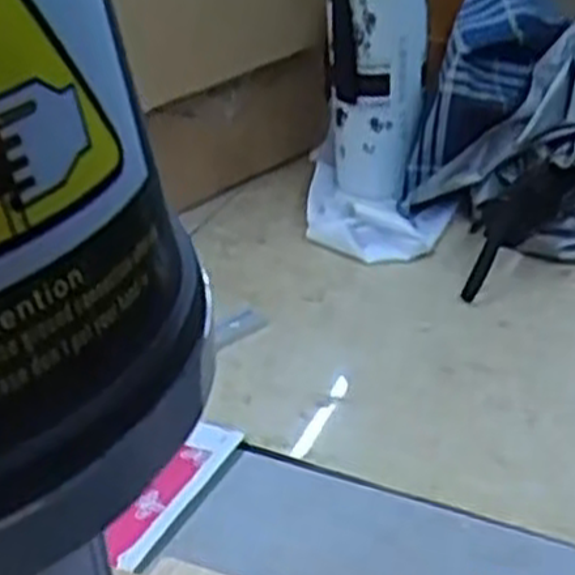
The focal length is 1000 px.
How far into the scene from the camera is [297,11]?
2.499 feet

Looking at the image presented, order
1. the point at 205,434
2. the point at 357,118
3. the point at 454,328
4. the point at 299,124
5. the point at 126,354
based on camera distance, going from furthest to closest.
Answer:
the point at 299,124 > the point at 357,118 > the point at 454,328 > the point at 205,434 > the point at 126,354

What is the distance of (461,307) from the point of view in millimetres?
661

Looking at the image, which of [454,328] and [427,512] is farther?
[454,328]

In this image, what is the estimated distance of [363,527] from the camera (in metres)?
0.505

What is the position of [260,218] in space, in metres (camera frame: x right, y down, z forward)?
(-0.020, -0.052, 0.786)

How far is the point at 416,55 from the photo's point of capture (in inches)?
29.26

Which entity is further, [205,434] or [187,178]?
[187,178]

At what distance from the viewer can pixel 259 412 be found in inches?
23.12

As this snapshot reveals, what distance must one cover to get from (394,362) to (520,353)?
82 mm

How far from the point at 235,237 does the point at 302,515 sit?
299 mm

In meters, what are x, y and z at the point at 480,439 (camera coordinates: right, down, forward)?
(0.108, 0.085, 0.552)

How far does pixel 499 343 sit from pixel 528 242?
10.2 centimetres

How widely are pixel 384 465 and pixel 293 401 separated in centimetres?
8.2

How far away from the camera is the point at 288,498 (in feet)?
1.735

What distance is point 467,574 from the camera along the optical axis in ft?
1.561

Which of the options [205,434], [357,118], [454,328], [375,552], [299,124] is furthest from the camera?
[299,124]

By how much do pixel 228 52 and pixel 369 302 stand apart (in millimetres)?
249

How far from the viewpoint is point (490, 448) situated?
54.6 centimetres

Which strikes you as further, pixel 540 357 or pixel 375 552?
pixel 540 357

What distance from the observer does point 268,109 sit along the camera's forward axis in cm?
81.3

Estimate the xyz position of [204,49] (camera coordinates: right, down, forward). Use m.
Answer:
(-0.063, -0.183, 0.799)

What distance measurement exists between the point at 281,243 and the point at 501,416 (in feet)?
0.808
